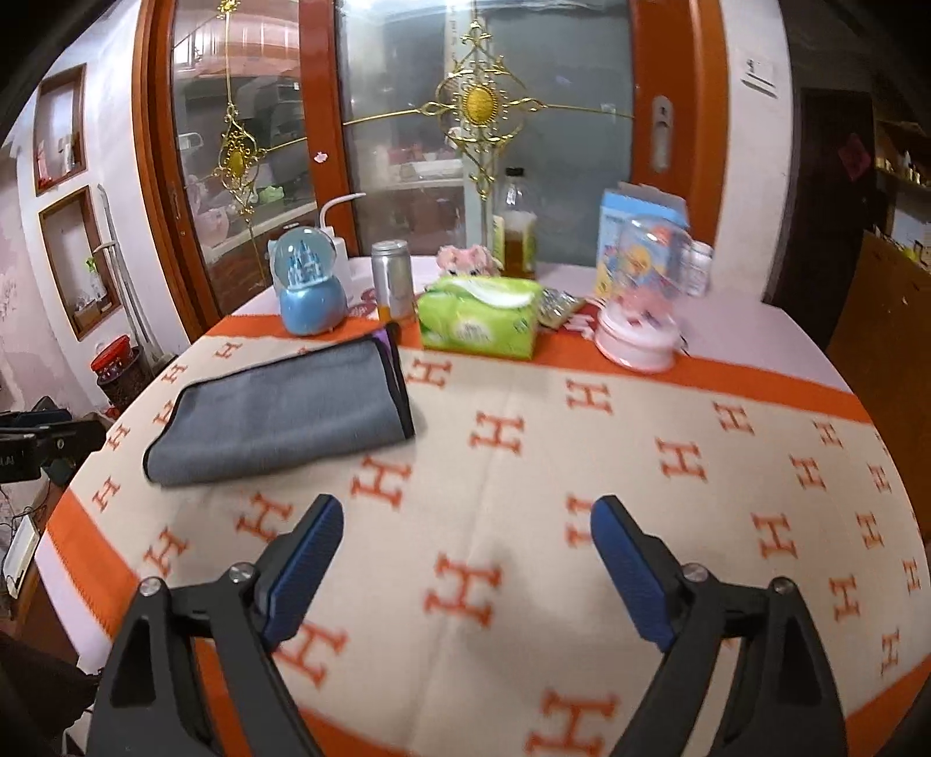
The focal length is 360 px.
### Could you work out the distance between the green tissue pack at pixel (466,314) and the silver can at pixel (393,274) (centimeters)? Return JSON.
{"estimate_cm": 12.8}

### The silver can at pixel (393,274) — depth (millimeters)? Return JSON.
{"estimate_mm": 435}

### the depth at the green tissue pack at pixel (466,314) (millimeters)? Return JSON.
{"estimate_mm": 386}

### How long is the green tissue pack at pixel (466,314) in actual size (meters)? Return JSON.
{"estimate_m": 0.137}

